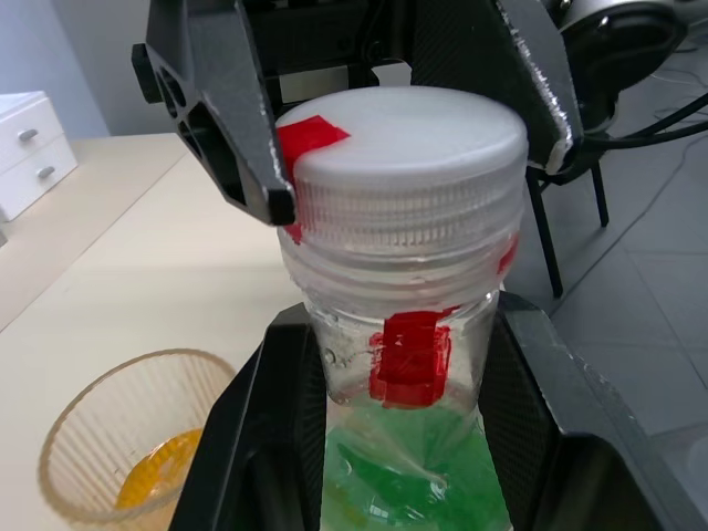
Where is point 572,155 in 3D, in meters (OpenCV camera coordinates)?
(0.030, -0.015, 0.060)

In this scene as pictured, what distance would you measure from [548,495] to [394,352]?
2.9 cm

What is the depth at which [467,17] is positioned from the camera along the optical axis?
0.074 meters

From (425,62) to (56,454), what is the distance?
183 millimetres

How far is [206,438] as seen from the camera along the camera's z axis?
6.1cm

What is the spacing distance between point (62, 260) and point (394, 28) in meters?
0.434

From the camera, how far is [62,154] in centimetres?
57.9

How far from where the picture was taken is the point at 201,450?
60mm

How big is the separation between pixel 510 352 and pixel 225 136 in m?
0.051

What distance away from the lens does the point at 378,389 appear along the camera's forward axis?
70 millimetres

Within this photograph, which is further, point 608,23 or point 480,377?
point 608,23

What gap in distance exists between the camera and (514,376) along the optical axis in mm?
65

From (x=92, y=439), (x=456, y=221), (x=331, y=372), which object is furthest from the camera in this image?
(x=92, y=439)

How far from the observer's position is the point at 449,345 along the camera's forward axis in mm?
64

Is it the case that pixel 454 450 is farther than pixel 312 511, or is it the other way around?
pixel 454 450

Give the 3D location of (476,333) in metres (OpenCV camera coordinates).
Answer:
(0.018, 0.010, 0.066)

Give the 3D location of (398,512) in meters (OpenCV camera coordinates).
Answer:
(0.010, 0.054, 0.095)

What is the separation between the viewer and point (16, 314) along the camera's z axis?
360mm

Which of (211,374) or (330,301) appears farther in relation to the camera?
(211,374)

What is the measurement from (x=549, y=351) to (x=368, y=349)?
0.088ft

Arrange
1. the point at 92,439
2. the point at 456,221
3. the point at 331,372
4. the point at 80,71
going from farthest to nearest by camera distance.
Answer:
the point at 80,71
the point at 92,439
the point at 331,372
the point at 456,221

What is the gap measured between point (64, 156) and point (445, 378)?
674mm

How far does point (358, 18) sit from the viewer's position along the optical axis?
0.340 ft
